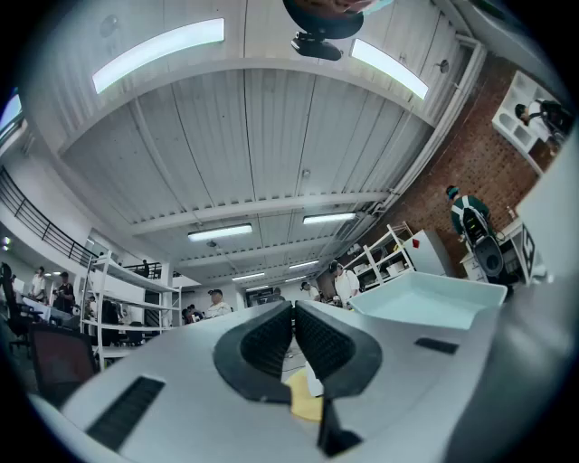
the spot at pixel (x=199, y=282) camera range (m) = 5.0
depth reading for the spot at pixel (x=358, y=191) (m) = 2.9
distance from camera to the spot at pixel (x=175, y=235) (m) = 2.6
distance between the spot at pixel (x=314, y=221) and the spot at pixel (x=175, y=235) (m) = 3.2
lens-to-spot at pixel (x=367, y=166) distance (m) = 2.3
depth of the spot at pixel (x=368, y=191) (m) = 3.0
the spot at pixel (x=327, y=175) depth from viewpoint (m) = 2.4
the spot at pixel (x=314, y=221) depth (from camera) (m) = 2.8
